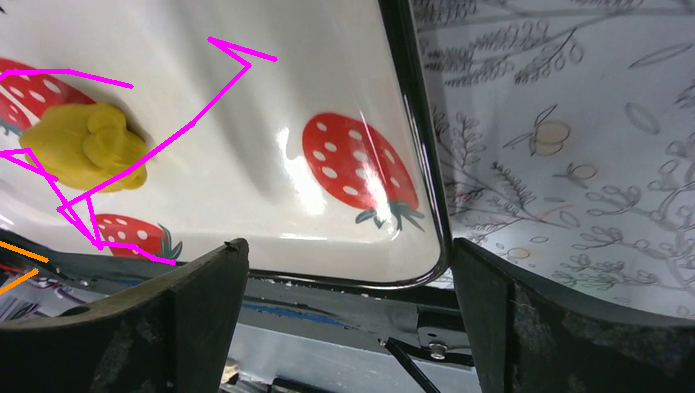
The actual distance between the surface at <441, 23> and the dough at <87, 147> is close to 5.1 inches.
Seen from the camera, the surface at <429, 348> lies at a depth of 10.5 inches.
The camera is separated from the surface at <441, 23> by 3.5 inches.
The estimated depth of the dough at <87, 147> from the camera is 5.1 inches.
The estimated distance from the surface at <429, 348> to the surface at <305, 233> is 5.8 inches.
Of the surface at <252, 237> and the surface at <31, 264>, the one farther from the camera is the surface at <31, 264>.
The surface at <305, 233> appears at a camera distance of 7.5 inches.
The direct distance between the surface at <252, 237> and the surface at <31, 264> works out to 13.9 inches.
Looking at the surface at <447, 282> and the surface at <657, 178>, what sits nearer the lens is the surface at <657, 178>.
